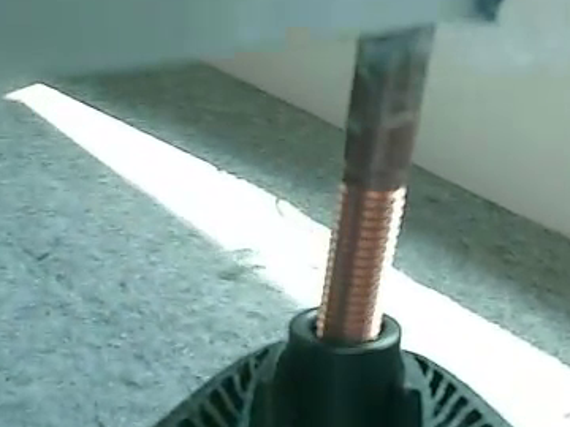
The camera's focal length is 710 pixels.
How big is the depth gap between the spot at (x=138, y=79) and the spot at (x=363, y=388), in centimetres?
51.7
Which is nearer to us in this shot, the spot at (x=34, y=252) or the spot at (x=295, y=105)?
spot at (x=34, y=252)
Answer this for the image: the spot at (x=212, y=215) closer to the camera than the spot at (x=532, y=353)?
nope
Depth reading at the spot at (x=260, y=272), in centimetres?
39.7
distance the spot at (x=212, y=215) and the spot at (x=34, y=252)
Measure in centimetres.
10.3
